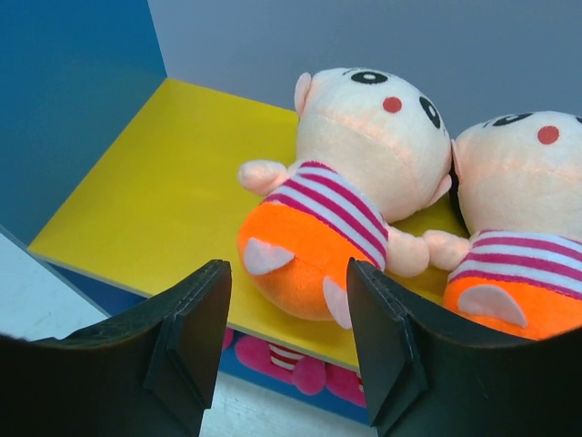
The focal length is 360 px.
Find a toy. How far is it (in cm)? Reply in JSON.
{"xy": [370, 166], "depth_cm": 21.2}
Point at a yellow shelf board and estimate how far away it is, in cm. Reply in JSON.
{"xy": [158, 209], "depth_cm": 26.8}
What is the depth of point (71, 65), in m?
0.238
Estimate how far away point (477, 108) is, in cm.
43.2
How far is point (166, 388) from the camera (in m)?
0.073
